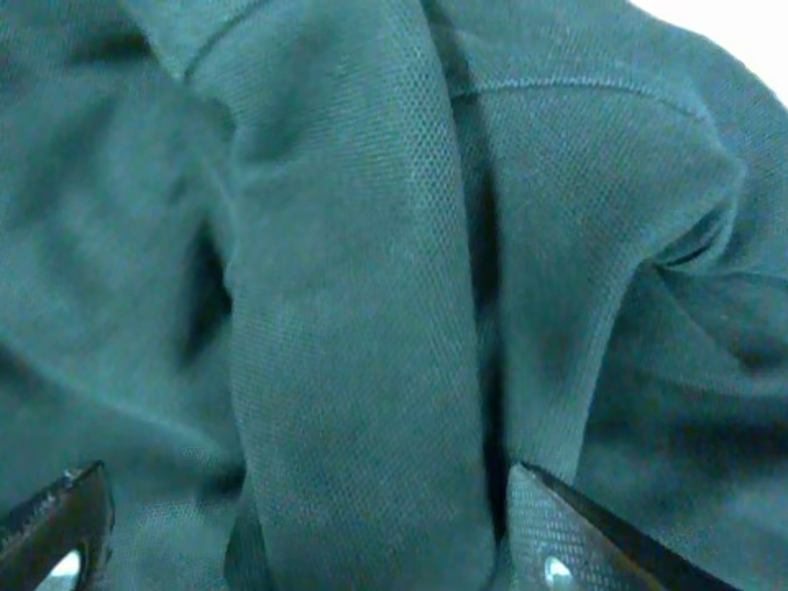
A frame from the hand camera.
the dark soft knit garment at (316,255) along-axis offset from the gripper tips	2.4cm
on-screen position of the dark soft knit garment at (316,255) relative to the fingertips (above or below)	Above
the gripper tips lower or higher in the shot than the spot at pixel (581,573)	Higher
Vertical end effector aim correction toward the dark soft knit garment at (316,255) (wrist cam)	Up
